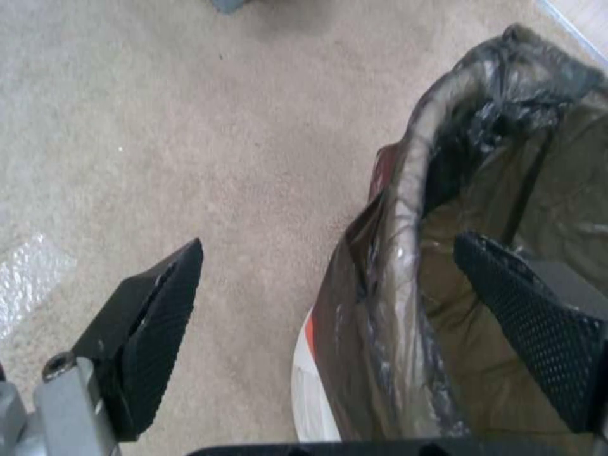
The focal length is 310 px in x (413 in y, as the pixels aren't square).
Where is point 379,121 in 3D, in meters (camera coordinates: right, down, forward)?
(0.124, -0.137, 0.514)

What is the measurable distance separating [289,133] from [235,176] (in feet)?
0.326

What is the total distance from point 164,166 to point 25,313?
17.3cm

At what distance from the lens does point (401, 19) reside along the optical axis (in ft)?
2.042

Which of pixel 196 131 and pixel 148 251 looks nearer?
pixel 148 251

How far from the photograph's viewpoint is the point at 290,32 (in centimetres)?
51.4

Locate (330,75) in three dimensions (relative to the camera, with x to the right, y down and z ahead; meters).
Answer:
(0.045, -0.196, 0.515)

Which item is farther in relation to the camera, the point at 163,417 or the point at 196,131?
the point at 196,131

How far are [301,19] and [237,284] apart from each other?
14.60 inches

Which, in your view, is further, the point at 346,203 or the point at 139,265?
the point at 346,203

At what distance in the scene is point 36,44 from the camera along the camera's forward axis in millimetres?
363

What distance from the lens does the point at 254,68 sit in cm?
46.8

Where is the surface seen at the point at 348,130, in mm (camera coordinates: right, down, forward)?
(70, -120, 489)

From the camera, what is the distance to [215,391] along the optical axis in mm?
315

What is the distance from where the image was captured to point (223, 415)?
0.311 meters

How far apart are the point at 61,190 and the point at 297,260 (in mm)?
265

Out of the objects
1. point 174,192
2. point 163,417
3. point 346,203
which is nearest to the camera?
point 163,417

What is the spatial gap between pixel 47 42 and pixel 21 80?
0.051m

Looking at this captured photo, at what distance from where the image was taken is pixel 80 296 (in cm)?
30.6

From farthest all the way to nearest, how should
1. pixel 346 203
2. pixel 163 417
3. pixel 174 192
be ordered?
pixel 346 203 → pixel 174 192 → pixel 163 417

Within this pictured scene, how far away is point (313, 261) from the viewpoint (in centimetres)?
40.2

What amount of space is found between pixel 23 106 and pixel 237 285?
275 mm

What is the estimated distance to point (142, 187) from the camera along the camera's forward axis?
36.1cm
